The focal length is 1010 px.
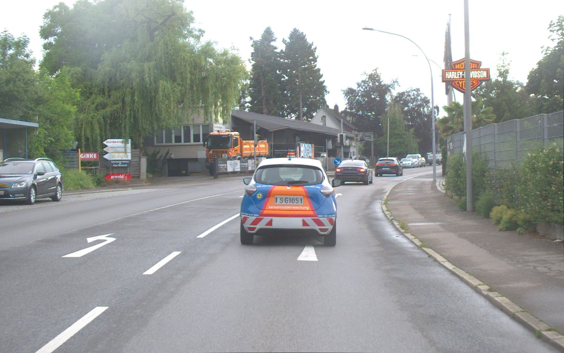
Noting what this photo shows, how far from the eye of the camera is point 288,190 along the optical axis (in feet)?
55.3

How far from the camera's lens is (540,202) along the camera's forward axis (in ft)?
60.4

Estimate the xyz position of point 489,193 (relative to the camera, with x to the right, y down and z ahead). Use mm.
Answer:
(5426, 528, 26113)

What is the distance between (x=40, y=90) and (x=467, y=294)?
3193 cm

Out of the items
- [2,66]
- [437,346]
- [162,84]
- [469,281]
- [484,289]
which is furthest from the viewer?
[162,84]

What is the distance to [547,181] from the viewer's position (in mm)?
17552

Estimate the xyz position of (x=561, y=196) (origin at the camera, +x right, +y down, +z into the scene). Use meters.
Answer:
(4.67, 0.38, 16.71)

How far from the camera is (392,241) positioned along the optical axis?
18264mm

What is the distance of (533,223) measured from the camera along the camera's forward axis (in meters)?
18.6

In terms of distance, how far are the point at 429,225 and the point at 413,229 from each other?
715 mm

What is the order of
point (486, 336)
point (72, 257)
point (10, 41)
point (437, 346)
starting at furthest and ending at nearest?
1. point (10, 41)
2. point (72, 257)
3. point (486, 336)
4. point (437, 346)

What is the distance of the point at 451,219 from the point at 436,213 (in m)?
2.52

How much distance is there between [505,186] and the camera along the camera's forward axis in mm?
23153

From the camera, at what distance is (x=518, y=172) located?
21.2 metres

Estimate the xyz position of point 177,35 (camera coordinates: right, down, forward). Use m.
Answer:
(-7.09, -9.49, 69.85)

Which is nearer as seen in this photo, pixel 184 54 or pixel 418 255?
pixel 418 255

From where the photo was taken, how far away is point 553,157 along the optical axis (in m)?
17.4

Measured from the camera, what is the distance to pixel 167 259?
48.4 feet

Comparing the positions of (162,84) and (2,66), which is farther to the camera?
(162,84)

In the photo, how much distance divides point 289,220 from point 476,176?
35.4ft

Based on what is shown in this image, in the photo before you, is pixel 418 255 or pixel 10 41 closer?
pixel 418 255

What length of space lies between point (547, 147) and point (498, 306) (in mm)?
8305

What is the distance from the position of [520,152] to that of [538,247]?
19.3ft
